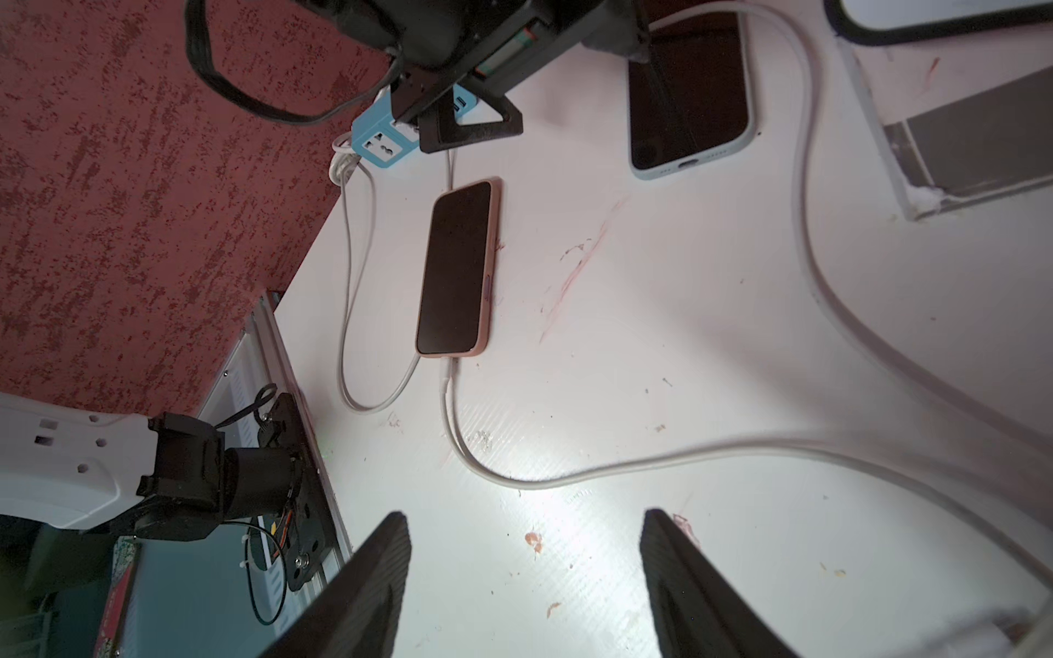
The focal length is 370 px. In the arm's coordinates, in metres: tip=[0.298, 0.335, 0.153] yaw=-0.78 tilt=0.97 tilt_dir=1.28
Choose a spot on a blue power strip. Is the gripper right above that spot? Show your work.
Blue power strip: at (385, 140)
Spot straight below the gripper: (665, 499)
Offset right in the picture ≈ -0.256 m
Offset up in the picture ≈ 0.340 m
Picture right, in the arm's axes = (cos(yaw), sin(yaw)) = (cos(-0.78), sin(-0.78)) = (0.711, -0.703)
Picture up, in the arm's axes = (-sin(yaw), cos(yaw)) = (0.703, 0.711)
Move = offset right × picture right + offset up × picture up = -0.256 × (0.711, -0.703) + 0.340 × (0.703, 0.711) = (0.057, 0.422) m
New position = tip + move = (0.298, 0.335) + (0.057, 0.422) = (0.355, 0.757) m
Length of the move = √(0.057² + 0.422²) = 0.426 m
Lined up (within 0.02 m)? 0.426 ≥ 0.02, so no
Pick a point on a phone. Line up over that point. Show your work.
Phone: at (462, 240)
Spot straight below the gripper: (665, 499)
Offset right in the picture ≈ -0.146 m
Offset up in the picture ≈ 0.190 m
Picture right, in the arm's axes = (cos(yaw), sin(yaw)) = (cos(-0.78), sin(-0.78)) = (0.711, -0.703)
Picture up, in the arm's axes = (-sin(yaw), cos(yaw)) = (0.703, 0.711)
Move = offset right × picture right + offset up × picture up = -0.146 × (0.711, -0.703) + 0.190 × (0.703, 0.711) = (0.030, 0.238) m
New position = tip + move = (0.298, 0.335) + (0.030, 0.238) = (0.328, 0.573) m
Length of the move = √(0.030² + 0.238²) = 0.240 m
Lined up before the move (within 0.02 m)? 0.240 ≥ 0.02, so no
